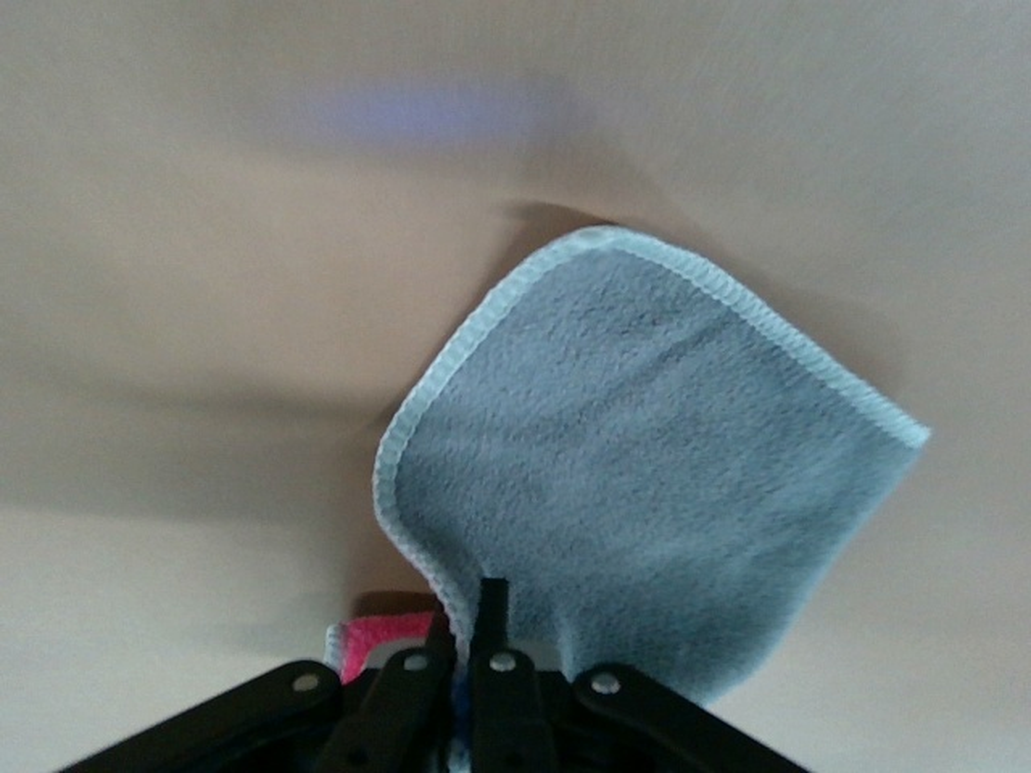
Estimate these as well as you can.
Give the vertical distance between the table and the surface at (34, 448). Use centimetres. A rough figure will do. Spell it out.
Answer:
zero centimetres
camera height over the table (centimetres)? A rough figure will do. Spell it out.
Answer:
twelve centimetres
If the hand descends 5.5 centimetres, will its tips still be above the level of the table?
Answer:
no
